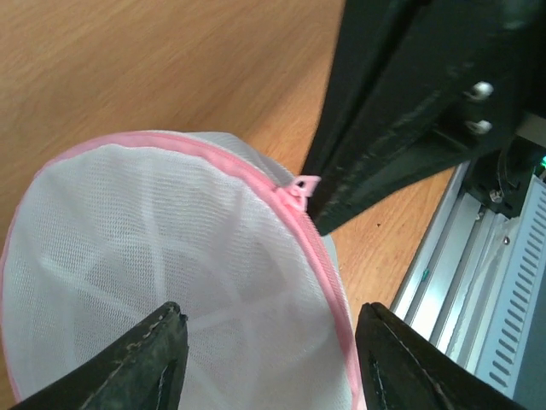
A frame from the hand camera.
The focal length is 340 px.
The forward distance from the fingertips along the gripper's axis to the laundry bag located at (137, 221) is 5.1 centimeters.
The side offset from the fingertips to the laundry bag located at (137, 221) works out to 5.7 centimeters to the left.
The up/down offset of the laundry bag located at (137, 221) from the tool axis, in the end effector's frame, is 0.3 centimeters up.
